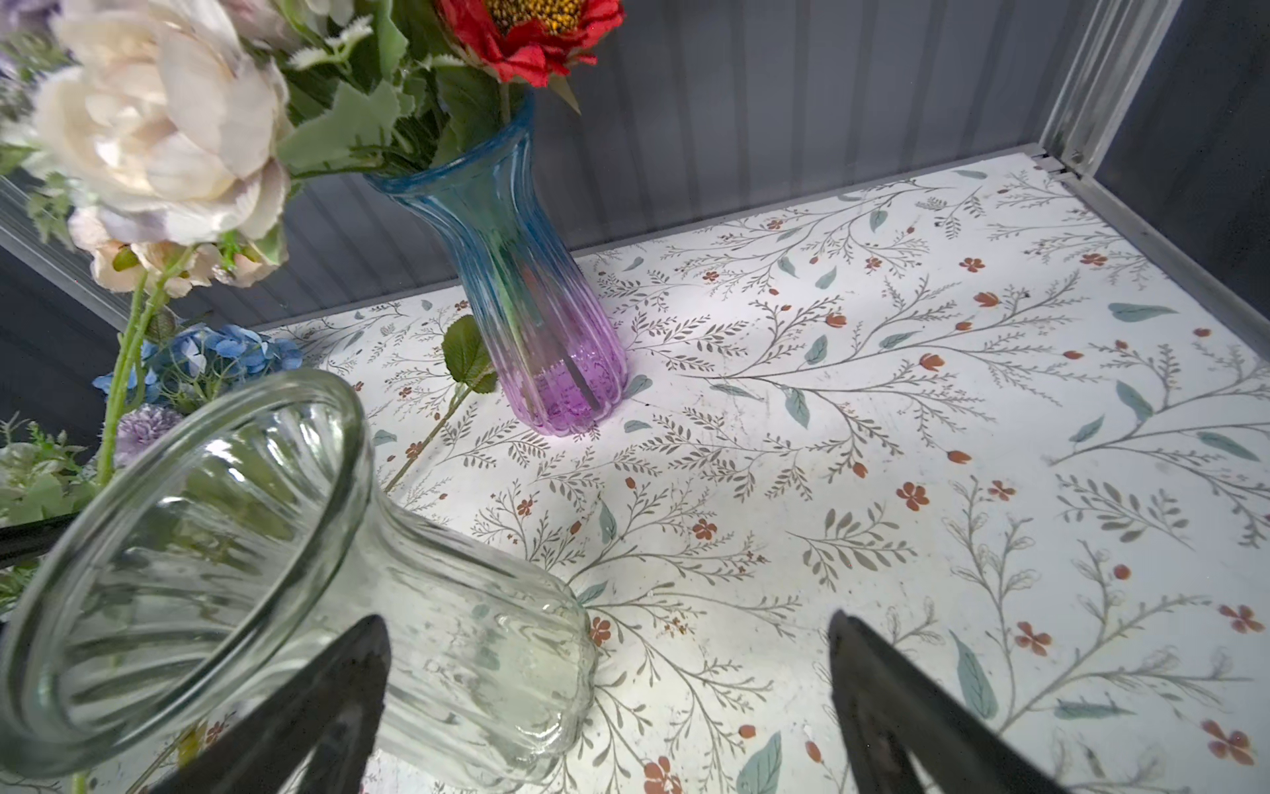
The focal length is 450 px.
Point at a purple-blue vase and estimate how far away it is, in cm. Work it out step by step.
Location: (530, 309)
Edge pixels: (460, 155), (600, 421)
Apparent span = sqrt((600 - 460)^2 + (421 - 155)^2) = 301 px
True span: about 20.6 cm
Depth = focal length * true span / apparent span = 450 * 20.6 / 301 = 30.8 cm
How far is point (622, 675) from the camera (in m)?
0.260
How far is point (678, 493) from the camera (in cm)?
31.9
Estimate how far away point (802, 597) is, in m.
0.257
